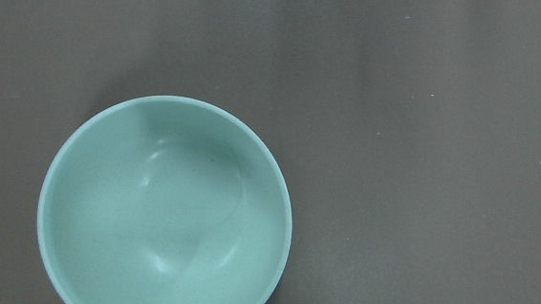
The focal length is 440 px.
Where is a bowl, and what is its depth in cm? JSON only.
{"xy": [164, 213], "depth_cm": 28.4}
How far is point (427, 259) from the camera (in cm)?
28.7
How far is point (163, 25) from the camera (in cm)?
29.0
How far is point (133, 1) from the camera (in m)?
0.290
